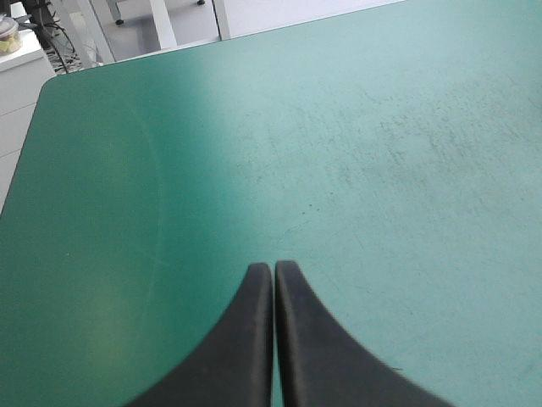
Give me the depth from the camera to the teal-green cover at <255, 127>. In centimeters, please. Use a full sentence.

The camera is separated from the teal-green cover at <255, 127> by 57.0 centimeters.

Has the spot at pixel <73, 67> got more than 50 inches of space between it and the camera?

Yes.

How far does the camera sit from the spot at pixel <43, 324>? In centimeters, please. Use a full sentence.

The camera sees the spot at pixel <43, 324> at a depth of 40.6 centimeters.

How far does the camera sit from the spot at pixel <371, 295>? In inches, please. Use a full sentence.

The z-distance from the camera to the spot at pixel <371, 295> is 15.0 inches.

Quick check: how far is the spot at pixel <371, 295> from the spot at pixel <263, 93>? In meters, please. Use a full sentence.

In the real scene, the spot at pixel <371, 295> and the spot at pixel <263, 93> are separated by 0.350 meters, point to point.

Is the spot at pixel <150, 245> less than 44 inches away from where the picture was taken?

Yes.

